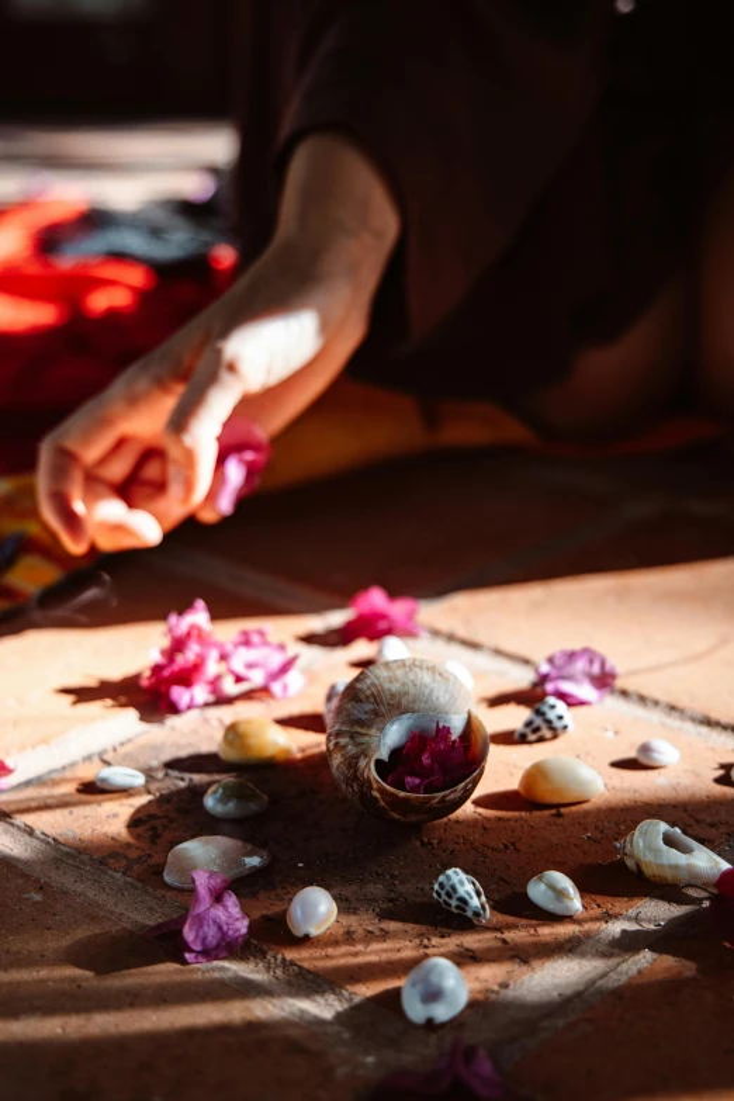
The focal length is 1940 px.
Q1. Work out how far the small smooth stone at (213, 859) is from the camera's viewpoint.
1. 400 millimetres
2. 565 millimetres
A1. 2

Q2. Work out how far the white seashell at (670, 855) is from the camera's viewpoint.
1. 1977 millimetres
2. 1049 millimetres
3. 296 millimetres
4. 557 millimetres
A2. 4

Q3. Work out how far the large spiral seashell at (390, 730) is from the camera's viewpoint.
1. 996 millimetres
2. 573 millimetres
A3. 2

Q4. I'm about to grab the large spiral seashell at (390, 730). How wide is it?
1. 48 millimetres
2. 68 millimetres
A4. 1

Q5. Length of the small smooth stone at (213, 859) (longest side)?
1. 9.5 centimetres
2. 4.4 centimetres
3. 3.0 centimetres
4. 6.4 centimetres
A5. 3

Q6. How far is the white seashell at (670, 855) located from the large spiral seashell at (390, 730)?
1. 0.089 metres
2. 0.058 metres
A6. 1

